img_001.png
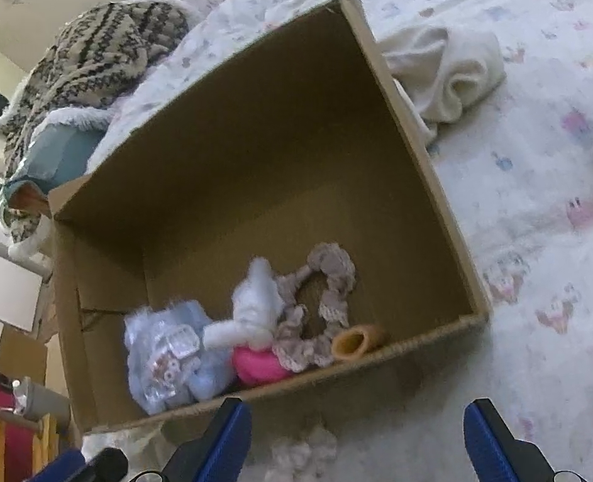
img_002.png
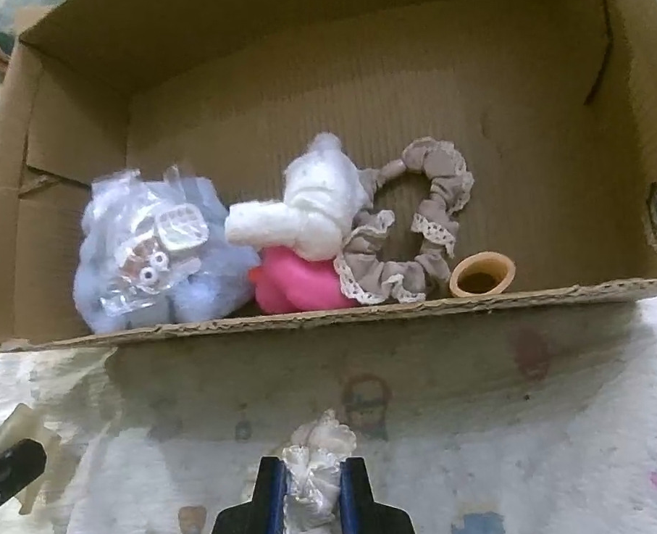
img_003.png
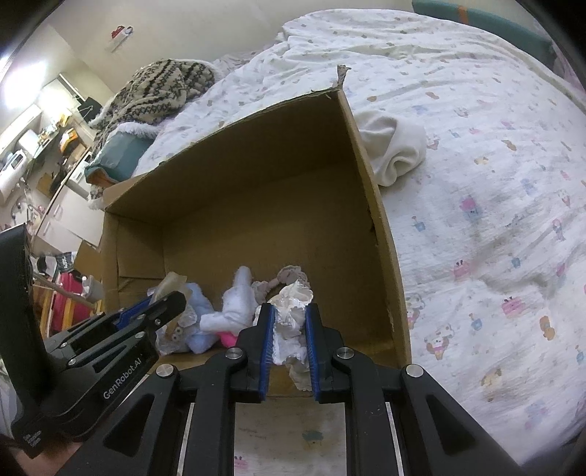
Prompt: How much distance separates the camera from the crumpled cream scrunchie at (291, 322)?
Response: 11.3 centimeters.

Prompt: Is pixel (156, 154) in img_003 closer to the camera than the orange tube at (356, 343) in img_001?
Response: No.

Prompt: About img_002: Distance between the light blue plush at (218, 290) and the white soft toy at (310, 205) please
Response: 6.1 centimeters.

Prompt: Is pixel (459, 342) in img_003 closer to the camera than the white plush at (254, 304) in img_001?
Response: Yes.

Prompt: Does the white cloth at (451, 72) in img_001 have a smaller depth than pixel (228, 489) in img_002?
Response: No.

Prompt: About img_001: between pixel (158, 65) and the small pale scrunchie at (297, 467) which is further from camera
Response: Pixel (158, 65).

